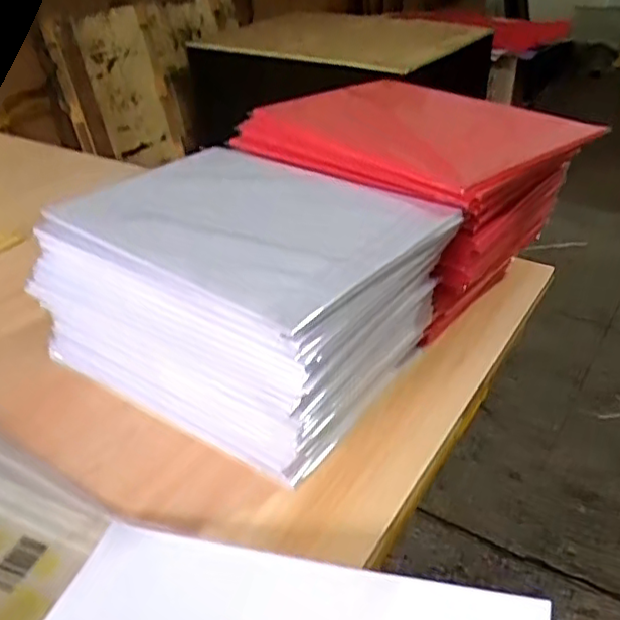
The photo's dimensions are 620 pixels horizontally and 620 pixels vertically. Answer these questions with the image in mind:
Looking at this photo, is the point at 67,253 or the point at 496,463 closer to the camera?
the point at 67,253

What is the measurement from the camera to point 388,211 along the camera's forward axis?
20.96 inches

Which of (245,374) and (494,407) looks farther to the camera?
(494,407)

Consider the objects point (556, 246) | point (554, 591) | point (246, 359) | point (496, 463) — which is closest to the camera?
point (246, 359)

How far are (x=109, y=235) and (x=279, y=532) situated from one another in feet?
0.90

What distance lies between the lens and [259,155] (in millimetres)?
684

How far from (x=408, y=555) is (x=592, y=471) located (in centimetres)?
56.4

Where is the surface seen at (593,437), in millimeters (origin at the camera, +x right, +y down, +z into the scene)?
(732, 329, 1642)

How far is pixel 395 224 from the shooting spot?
512 mm

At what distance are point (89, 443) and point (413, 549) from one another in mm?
999

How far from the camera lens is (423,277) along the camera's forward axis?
21.57 inches

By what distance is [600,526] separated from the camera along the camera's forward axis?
1378 mm

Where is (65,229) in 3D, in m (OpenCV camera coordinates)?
(-0.205, -0.067, 0.534)

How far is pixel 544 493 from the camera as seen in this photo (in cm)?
148.5

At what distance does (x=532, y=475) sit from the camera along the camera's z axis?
153.4cm

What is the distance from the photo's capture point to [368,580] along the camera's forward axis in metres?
0.38

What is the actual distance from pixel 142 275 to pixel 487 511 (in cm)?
120.6

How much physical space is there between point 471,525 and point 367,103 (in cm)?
105.1

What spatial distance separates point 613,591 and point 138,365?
1.17m

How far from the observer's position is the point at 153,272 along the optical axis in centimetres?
47.3

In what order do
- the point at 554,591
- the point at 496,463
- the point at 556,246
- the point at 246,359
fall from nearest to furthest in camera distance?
the point at 246,359, the point at 554,591, the point at 496,463, the point at 556,246

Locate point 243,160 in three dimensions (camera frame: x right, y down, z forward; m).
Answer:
(-0.071, -0.159, 0.676)

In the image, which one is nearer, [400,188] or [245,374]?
[245,374]
